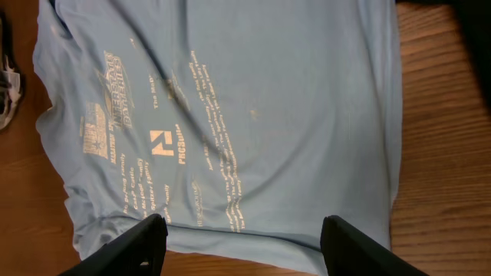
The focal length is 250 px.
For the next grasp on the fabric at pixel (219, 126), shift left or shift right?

Left.

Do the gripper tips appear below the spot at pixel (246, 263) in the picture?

No.

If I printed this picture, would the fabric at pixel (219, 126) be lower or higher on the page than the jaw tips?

Higher.

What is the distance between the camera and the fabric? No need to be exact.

About 0.33 m.

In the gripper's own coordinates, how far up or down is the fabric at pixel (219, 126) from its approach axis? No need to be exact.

0.05 m down.

